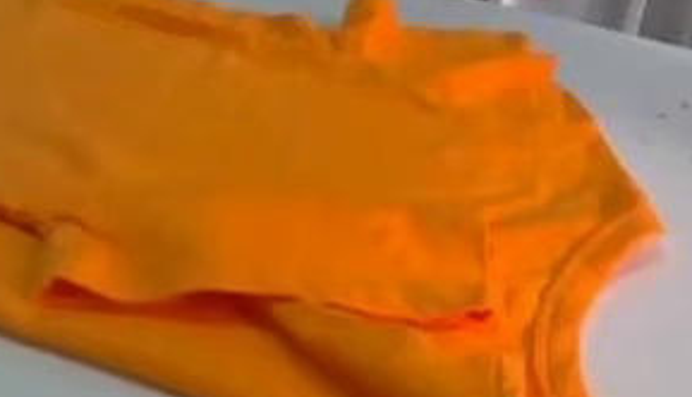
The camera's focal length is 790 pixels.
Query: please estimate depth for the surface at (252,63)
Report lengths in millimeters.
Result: 473 millimeters.
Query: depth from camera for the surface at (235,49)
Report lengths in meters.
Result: 0.492 meters.
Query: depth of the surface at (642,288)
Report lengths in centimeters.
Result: 31.3 centimeters.
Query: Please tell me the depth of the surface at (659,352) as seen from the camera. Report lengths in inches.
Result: 11.0 inches.
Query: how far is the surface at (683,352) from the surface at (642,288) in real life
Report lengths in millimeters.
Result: 41 millimeters.
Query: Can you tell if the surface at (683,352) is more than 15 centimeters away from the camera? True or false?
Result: True.
